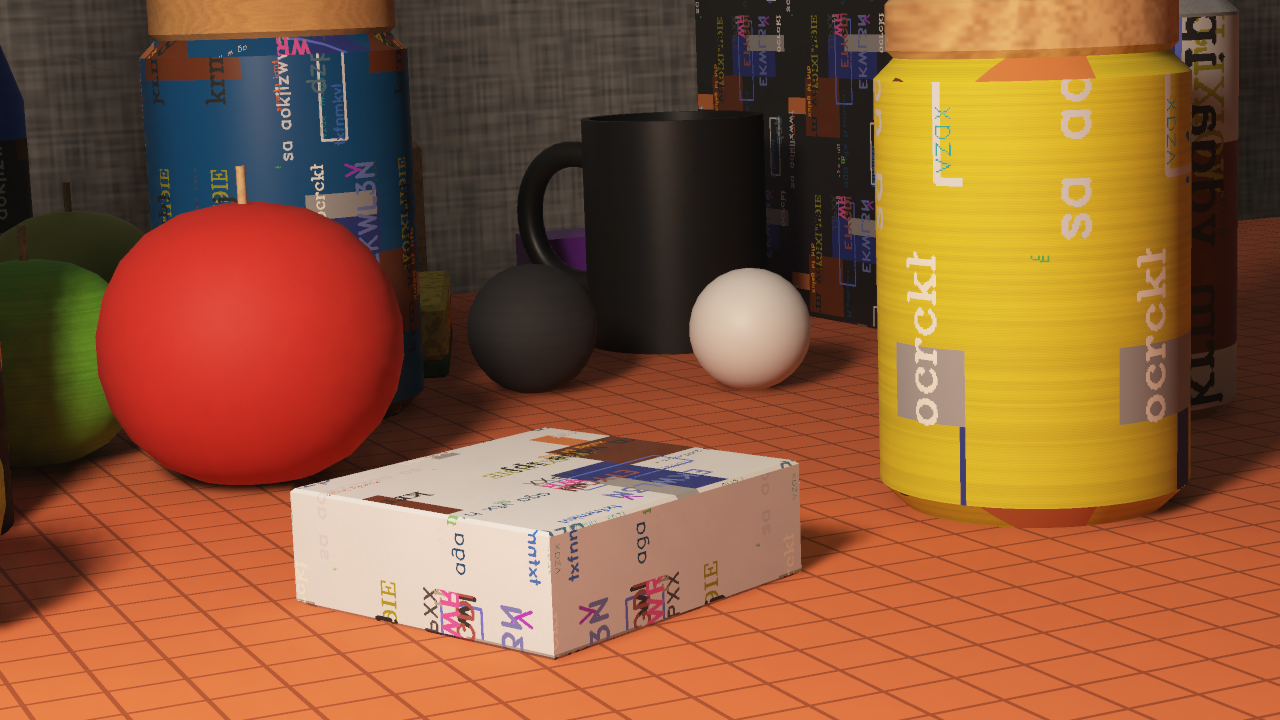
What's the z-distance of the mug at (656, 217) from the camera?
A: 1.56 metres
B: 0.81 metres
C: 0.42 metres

B: 0.81 metres

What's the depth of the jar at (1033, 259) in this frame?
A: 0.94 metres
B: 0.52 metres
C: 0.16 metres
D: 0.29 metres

B: 0.52 metres

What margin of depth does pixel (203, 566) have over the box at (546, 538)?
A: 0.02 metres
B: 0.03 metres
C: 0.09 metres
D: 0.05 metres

C: 0.09 metres

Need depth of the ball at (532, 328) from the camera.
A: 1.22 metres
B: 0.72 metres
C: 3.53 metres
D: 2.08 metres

B: 0.72 metres

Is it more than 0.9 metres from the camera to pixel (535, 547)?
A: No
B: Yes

A: No

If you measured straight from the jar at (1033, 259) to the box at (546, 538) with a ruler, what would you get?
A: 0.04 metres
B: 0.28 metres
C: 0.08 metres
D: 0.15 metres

D: 0.15 metres

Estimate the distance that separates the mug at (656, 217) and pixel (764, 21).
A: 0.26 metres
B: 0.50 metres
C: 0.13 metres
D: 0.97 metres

C: 0.13 metres

